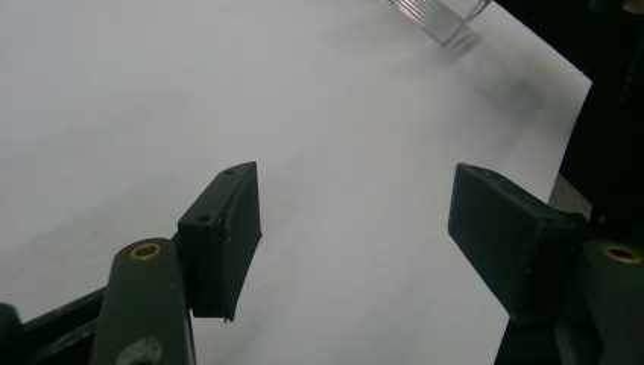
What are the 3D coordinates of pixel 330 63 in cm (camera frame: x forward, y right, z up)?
(26.4, 0.7, 9.6)

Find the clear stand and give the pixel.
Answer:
[442, 14]

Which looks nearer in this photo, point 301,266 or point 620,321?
point 620,321

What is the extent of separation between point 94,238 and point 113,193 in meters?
0.022

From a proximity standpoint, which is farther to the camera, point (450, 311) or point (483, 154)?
point (483, 154)

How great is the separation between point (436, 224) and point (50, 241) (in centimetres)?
20.7

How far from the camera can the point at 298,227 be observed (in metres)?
0.180

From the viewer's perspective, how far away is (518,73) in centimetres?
39.3

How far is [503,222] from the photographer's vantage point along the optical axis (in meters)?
0.082

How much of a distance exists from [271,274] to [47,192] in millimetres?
104

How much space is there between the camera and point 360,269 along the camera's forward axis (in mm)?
181

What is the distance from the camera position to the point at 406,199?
0.726ft

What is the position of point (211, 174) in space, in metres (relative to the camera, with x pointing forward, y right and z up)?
(0.176, -0.059, 0.005)

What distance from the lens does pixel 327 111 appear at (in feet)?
0.769

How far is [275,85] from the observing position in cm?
22.8

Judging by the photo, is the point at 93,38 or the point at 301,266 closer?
the point at 301,266

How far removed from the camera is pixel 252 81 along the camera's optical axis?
22.2cm

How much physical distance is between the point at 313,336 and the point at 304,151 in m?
0.107
